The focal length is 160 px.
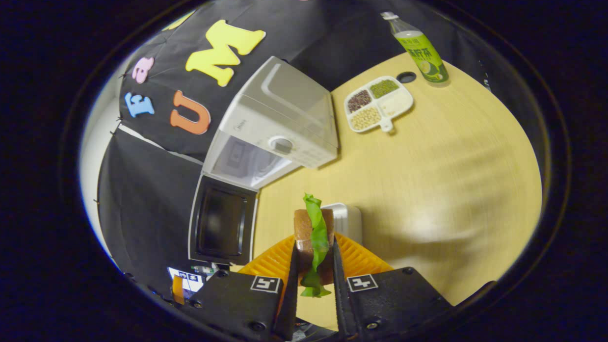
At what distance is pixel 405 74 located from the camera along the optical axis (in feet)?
0.82

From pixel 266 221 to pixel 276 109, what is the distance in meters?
0.39

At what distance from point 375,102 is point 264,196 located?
0.48 m

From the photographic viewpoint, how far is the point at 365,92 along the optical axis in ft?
1.05

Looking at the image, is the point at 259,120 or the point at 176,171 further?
the point at 176,171

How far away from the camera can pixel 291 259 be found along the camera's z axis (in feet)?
0.31

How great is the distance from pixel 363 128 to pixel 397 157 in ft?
0.34

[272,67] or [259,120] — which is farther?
[272,67]

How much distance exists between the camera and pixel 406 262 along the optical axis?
0.15 metres

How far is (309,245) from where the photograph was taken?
0.361 ft

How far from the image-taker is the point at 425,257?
0.13 m

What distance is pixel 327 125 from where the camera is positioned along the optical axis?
33.3cm

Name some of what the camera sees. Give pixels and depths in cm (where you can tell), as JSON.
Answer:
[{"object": "divided snack dish", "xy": [379, 103], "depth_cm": 28.4}, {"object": "sandwich", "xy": [313, 243], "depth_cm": 10.8}, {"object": "green bottle", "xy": [419, 49]}]

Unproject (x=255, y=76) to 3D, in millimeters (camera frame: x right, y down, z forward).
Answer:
(-97, -209, 245)

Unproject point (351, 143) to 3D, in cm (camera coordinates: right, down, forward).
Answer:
(10.4, -6.9, 32.8)

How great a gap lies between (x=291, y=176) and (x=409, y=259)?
0.38m

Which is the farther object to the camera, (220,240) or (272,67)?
(220,240)

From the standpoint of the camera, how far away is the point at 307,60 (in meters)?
0.46
